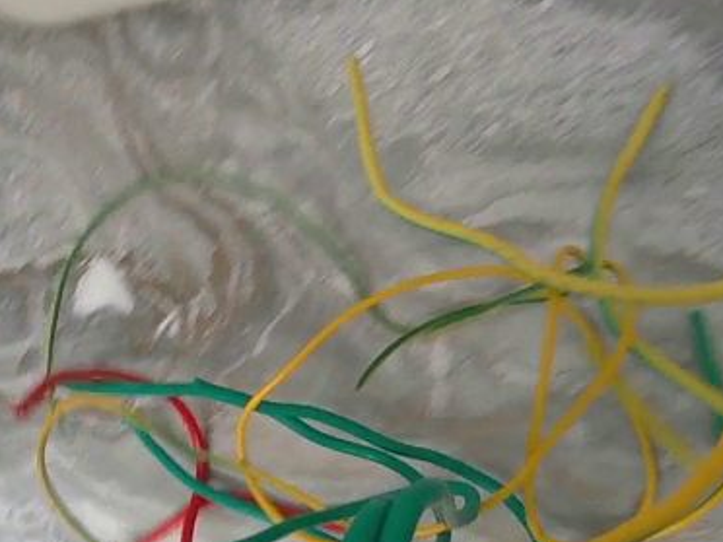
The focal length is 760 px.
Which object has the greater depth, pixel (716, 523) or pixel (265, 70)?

pixel (265, 70)

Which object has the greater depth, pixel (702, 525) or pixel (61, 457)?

pixel (61, 457)

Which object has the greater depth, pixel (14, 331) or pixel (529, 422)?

pixel (14, 331)

